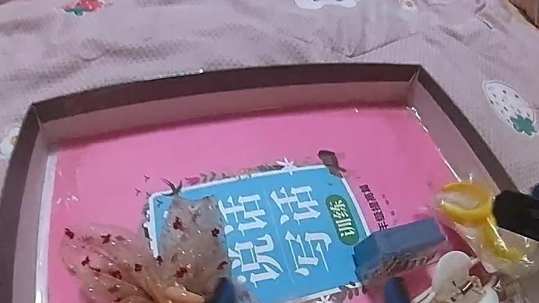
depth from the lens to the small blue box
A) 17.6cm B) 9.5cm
A
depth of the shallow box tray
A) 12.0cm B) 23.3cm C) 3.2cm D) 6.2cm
B
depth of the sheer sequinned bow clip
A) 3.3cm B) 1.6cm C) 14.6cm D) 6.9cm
C
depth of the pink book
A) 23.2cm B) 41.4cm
A
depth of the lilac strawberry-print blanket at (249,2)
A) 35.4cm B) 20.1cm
A
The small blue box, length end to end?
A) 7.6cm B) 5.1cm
B
